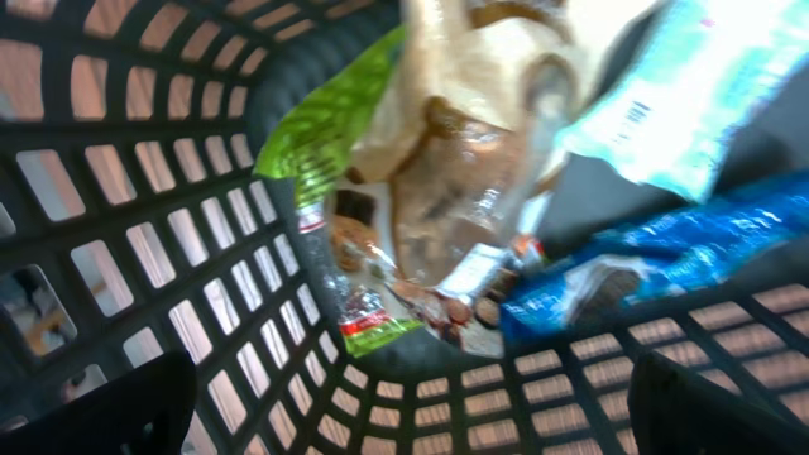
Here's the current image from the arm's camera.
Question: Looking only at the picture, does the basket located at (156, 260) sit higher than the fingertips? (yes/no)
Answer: Yes.

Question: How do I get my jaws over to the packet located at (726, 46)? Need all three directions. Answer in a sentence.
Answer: In the tool frame, the packet located at (726, 46) is offset from the fingertips by 15.6cm to the right, 6.5cm up and 14.6cm forward.

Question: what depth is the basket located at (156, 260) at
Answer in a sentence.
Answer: The scene depth at the basket located at (156, 260) is 16.2cm.

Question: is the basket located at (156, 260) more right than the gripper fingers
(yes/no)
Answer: no

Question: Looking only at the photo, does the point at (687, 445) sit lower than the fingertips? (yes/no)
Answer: Yes.

